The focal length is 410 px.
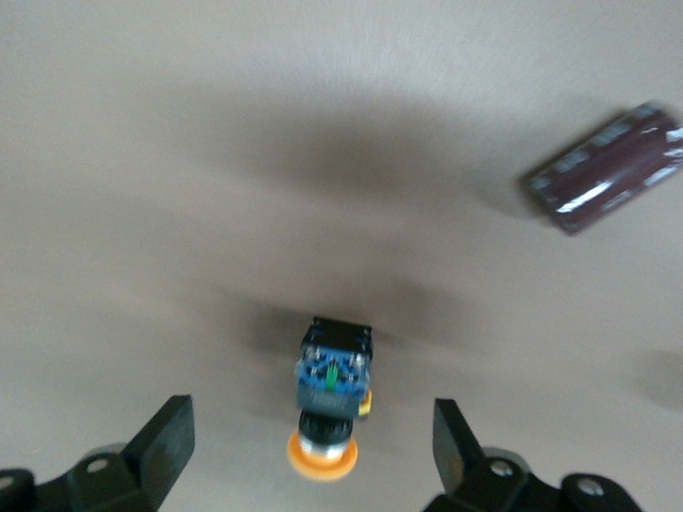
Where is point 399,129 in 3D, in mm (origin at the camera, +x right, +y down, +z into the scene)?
(25, -58, 186)

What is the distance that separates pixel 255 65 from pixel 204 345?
0.504ft

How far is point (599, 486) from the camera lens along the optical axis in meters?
0.095

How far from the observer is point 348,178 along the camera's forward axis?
19.6 cm

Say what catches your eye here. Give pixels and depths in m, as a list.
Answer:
- dark maroon cylinder (607, 172): 0.158 m

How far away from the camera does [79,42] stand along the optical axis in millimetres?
187

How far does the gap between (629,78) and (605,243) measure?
0.072 m

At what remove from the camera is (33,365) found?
0.260 meters

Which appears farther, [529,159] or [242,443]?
[242,443]

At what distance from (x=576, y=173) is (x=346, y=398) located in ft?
0.474

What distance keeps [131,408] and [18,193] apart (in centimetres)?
14.3

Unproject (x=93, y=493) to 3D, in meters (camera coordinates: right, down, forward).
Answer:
(-0.059, 0.055, 0.096)

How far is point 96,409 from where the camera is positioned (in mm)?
267

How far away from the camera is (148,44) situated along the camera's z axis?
18.4 cm

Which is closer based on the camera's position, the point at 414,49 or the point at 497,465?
the point at 497,465

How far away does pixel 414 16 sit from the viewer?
0.555 feet

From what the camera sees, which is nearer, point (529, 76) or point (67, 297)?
point (529, 76)

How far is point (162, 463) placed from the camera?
0.125 m
